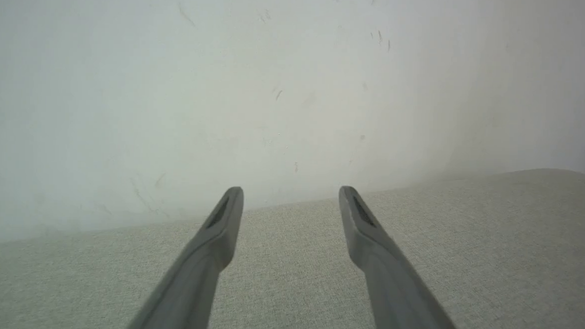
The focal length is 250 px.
How far back from the lens is the white wall at (232, 84)?
[1] 23 inches
[2] 14 inches
[3] 38 inches
2
How far off is pixel (386, 43) from whoever took this picture?
[1] 10 inches
[2] 15 inches
2
What is the Euclidean distance between the white wall at (232, 84) and pixel (44, 104)?
[1] 18 inches
[2] 33 inches
[3] 10 inches
3
